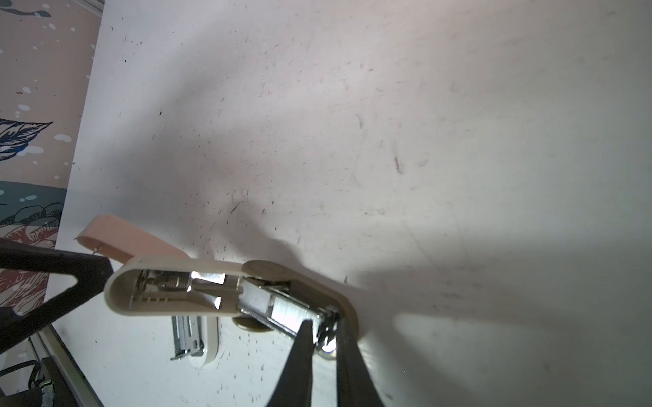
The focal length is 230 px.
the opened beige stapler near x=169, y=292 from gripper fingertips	7 centimeters.
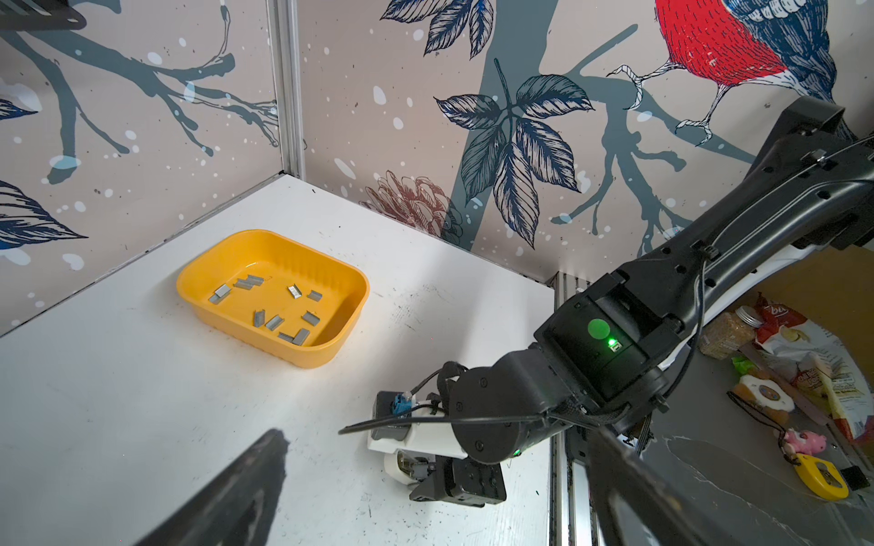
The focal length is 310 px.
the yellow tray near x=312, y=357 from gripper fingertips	36 centimeters.
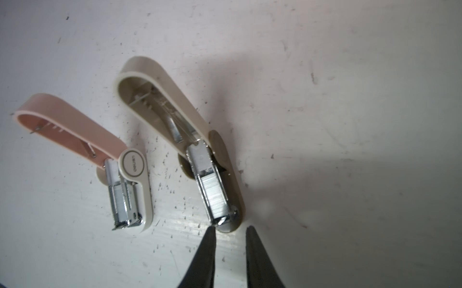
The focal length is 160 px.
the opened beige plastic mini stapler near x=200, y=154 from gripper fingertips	5 centimeters.
